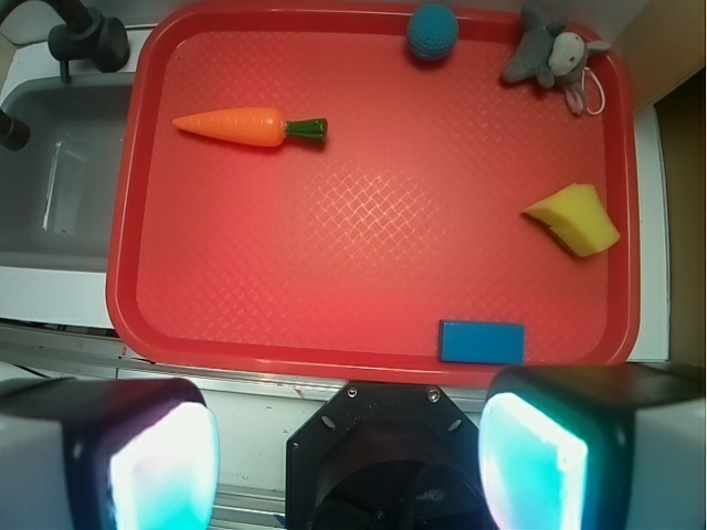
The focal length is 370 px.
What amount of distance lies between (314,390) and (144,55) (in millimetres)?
348

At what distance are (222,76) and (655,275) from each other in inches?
17.45

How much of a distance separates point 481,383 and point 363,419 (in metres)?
0.097

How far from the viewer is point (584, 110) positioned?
0.319 meters

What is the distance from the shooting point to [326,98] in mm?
330

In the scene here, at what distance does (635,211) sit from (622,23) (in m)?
0.172

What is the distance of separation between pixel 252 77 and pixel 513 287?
11.92 inches

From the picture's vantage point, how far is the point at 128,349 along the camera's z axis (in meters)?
0.321

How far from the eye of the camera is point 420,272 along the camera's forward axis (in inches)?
12.34

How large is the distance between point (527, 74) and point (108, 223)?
0.411m

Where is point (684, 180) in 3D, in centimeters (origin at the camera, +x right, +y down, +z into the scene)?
(31.9, -8.2, 30.0)

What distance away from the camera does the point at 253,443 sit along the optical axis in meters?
0.309

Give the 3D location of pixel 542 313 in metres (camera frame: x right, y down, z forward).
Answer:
(0.179, 0.037, 0.309)

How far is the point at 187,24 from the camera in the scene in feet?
1.099

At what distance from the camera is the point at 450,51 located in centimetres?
31.7

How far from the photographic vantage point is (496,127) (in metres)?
0.325

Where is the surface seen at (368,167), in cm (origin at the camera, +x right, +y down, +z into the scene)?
(2.9, -9.2, 32.4)

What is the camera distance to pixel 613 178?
0.309 m
